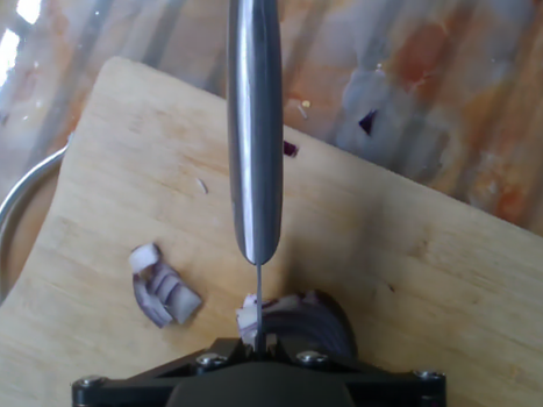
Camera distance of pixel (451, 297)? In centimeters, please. Looking through the camera, pixel (451, 297) is about 29.0 centimeters away.
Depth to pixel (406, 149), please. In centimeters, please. Seen from the camera, pixel (406, 149) lies at a depth of 30.7 centimeters.
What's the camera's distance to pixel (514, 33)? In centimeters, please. Pixel (514, 33) is at a depth of 30.6 centimeters.
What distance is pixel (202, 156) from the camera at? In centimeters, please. Pixel (202, 156) has a depth from the camera of 29.3 centimeters.
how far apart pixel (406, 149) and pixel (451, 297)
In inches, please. Measured in 3D, the distance from pixel (406, 149) to pixel (451, 297) is 3.4 inches.
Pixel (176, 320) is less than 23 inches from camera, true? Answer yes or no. yes
